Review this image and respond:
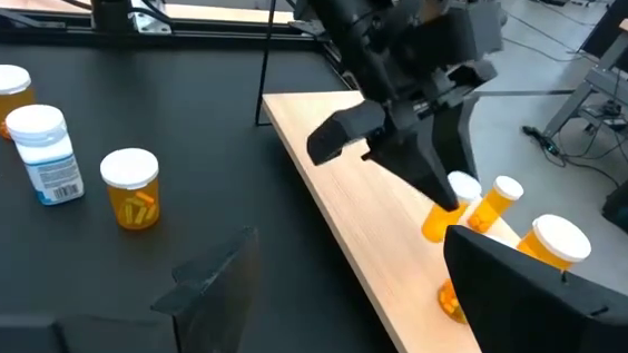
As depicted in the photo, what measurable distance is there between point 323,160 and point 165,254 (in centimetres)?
18.6

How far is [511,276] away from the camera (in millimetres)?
75

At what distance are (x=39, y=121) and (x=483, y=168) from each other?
2141 millimetres

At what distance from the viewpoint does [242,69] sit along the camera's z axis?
0.600 metres

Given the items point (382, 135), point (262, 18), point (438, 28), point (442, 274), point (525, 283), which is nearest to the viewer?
point (525, 283)

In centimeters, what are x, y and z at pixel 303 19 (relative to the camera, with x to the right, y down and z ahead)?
(-0.9, -13.7, 31.4)

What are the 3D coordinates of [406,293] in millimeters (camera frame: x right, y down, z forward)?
(79, 99, 304)

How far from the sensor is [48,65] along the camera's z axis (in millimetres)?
491

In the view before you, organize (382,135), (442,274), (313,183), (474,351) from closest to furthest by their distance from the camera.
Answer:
(382,135), (474,351), (442,274), (313,183)

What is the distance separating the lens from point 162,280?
1.024 ft

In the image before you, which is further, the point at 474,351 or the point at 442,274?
the point at 442,274

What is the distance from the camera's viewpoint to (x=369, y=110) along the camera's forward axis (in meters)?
0.229

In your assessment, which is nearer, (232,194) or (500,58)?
(232,194)

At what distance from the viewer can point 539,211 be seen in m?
1.884

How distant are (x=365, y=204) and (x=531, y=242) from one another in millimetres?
152

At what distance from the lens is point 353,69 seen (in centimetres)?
27.7

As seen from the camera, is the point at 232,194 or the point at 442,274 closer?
the point at 442,274

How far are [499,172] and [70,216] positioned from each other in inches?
85.57

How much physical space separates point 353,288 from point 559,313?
30.0 centimetres

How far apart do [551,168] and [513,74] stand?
1.393 m

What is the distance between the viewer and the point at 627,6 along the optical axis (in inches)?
121.97

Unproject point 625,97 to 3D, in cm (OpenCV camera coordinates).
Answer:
(180.0, -45.8, 205.8)

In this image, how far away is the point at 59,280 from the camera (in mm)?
293
